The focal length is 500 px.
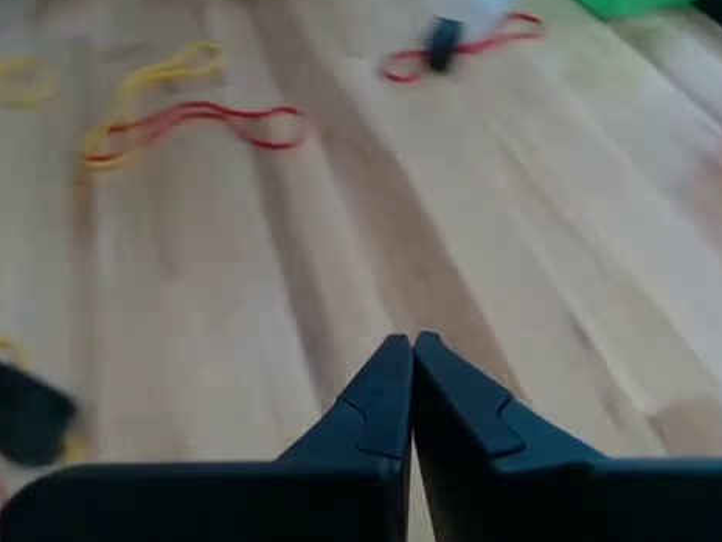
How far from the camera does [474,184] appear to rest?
0.973ft

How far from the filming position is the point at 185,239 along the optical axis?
0.267 metres

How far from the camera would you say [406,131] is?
1.063ft

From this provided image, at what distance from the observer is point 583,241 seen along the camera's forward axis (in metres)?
0.273

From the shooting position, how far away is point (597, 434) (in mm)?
211

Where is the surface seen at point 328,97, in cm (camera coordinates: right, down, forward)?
(-2.2, -11.9, 34.3)

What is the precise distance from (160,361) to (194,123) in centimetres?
16.7

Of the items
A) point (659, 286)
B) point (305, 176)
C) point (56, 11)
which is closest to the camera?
point (659, 286)

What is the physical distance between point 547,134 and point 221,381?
25.1cm

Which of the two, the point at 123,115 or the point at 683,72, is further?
the point at 683,72

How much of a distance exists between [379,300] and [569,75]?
24.5 cm

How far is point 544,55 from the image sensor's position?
1.250 feet

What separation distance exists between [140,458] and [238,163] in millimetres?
173

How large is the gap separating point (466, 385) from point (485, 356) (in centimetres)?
16.1

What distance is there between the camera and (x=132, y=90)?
342mm

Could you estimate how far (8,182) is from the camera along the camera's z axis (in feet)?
0.950

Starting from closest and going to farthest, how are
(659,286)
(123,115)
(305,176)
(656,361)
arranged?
1. (656,361)
2. (659,286)
3. (305,176)
4. (123,115)

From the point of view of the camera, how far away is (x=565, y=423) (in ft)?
0.701

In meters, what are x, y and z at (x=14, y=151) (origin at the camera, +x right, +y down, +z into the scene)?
(-0.209, -0.072, 0.304)

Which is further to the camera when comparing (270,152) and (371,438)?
(270,152)

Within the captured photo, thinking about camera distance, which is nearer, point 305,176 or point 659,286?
point 659,286

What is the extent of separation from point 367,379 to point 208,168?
0.824 ft

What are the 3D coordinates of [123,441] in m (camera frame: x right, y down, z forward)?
(-0.096, 0.069, 0.205)
